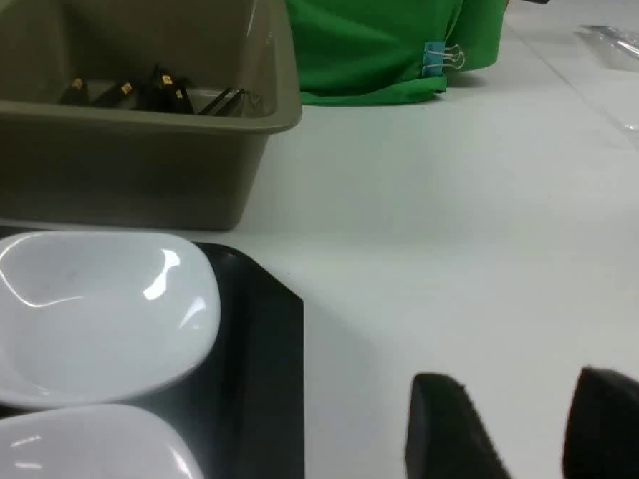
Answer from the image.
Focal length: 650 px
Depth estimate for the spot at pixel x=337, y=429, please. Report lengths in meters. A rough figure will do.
0.28 m
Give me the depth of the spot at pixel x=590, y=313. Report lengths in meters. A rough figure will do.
0.36 m
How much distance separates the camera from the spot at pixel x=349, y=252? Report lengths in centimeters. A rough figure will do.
39 cm
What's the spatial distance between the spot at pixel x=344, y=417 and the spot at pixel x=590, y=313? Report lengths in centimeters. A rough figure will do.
16 cm
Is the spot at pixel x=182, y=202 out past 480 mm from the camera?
No
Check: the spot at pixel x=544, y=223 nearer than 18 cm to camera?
No
